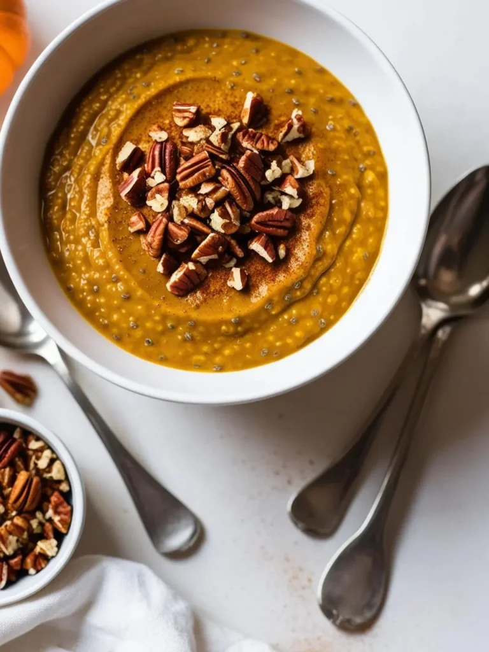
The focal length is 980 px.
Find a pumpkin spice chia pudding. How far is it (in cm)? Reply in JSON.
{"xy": [214, 199], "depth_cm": 35.1}
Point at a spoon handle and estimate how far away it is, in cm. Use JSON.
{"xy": [137, 481], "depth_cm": 39.9}
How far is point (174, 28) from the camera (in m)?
0.362
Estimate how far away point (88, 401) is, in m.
0.400
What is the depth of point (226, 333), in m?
0.354
